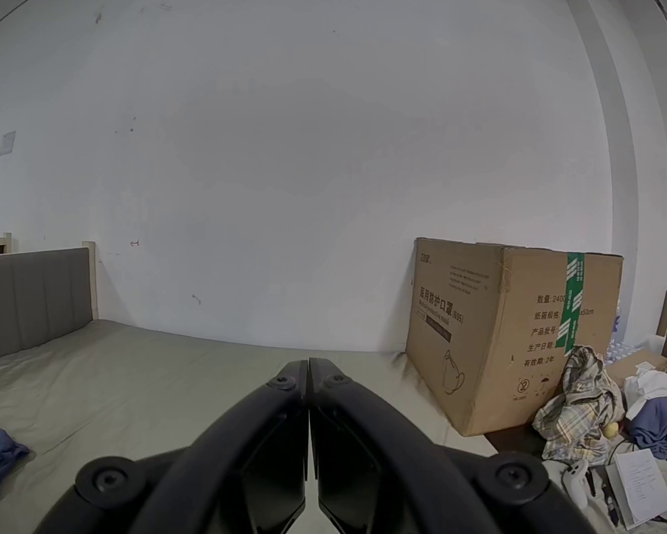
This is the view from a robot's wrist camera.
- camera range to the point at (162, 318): 1139 mm
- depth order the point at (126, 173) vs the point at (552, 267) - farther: the point at (126, 173)
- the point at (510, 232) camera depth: 1187 mm
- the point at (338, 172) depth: 1111 mm
